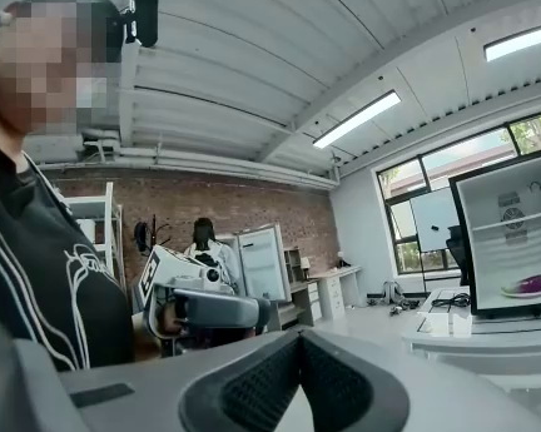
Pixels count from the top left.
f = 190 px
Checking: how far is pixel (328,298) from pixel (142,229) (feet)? approx 9.0 ft
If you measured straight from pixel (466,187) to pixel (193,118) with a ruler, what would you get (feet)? Estimated: 8.7 ft.
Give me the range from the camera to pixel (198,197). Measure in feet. I'd estimate 8.8 ft.
